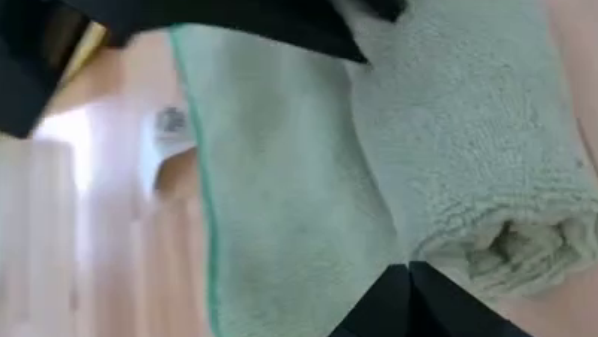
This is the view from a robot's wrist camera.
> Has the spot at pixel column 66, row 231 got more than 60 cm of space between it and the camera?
no
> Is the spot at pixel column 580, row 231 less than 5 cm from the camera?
no
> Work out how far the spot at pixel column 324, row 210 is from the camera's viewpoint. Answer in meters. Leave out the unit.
0.181
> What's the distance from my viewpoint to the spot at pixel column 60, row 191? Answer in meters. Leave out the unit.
0.324
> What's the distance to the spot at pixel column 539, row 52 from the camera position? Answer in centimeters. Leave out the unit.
13.7
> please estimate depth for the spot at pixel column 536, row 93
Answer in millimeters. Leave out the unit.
130
